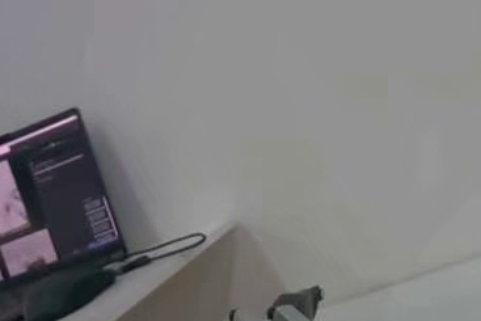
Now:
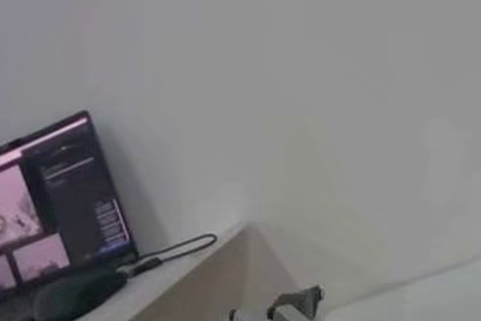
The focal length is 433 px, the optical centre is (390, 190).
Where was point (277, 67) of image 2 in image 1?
[268, 70]
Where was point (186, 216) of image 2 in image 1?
[176, 215]
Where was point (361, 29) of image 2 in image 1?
[352, 35]
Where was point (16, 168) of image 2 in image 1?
[4, 163]
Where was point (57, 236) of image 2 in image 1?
[45, 231]
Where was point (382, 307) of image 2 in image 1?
[367, 307]
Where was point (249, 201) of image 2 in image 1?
[239, 200]
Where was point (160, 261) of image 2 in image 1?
[149, 259]
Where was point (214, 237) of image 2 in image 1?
[203, 237]
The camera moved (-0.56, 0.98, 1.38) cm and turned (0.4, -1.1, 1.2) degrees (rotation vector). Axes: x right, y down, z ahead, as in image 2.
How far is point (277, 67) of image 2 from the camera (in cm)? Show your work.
Match in image 1: (268, 70)
Lens distortion: small
With the camera's turn undone = (268, 70) rotated by (-0.4, 1.1, -1.2) degrees = (275, 76)
Shift in y = 76 − 67 = 9 px, too small to triangulate
Estimated depth ≈ 67.3 cm
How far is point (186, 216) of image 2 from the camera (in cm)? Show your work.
Match in image 1: (176, 215)
Lens distortion: small
With the camera's turn undone = (176, 215) rotated by (-0.4, 1.1, -1.2) degrees = (187, 222)
Shift in y = 222 − 216 = 6 px, too small to triangulate
Estimated depth ≈ 74.5 cm
